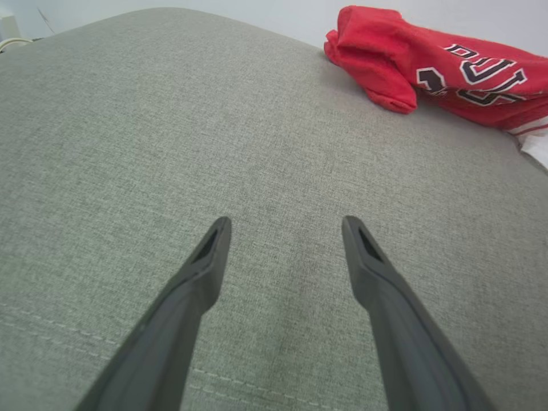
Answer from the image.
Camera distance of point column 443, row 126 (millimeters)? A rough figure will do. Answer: 263
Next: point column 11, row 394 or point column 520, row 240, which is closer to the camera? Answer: point column 11, row 394
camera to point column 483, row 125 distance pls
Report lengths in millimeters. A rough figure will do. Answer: 286
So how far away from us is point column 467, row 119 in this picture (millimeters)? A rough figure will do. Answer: 287
